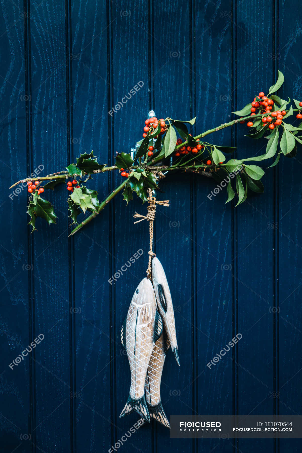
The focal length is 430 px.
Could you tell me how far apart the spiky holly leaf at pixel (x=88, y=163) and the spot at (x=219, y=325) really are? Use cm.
42.3 cm
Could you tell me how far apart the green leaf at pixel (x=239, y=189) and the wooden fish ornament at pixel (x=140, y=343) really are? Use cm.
34.7 cm
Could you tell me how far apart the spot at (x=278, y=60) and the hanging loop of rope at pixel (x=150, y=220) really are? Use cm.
43.0 cm
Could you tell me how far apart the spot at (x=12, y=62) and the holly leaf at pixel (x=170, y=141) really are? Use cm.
39.1 cm
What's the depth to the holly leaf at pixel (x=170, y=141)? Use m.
0.763 m
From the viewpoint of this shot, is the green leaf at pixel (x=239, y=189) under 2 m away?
yep
